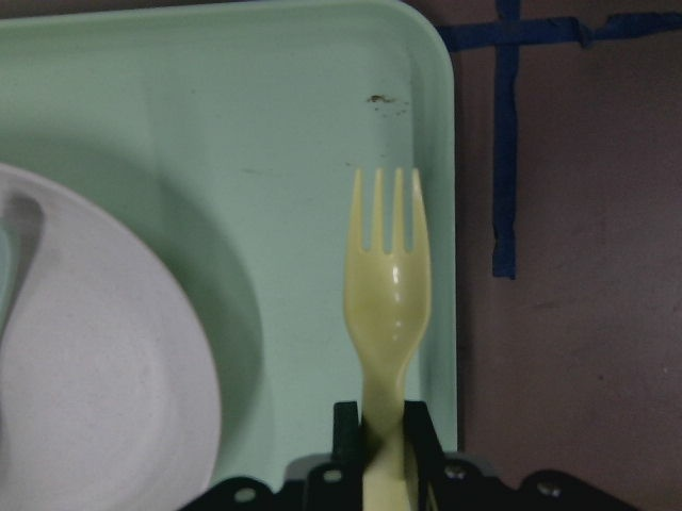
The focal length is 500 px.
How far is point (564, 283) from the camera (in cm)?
22.8
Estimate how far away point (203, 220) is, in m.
0.214
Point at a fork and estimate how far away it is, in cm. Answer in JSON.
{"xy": [387, 282], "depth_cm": 15.6}
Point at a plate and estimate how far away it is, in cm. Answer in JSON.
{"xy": [110, 401], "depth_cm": 22.8}
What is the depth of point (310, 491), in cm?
10.7
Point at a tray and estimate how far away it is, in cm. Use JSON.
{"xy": [216, 125], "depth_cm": 20.7}
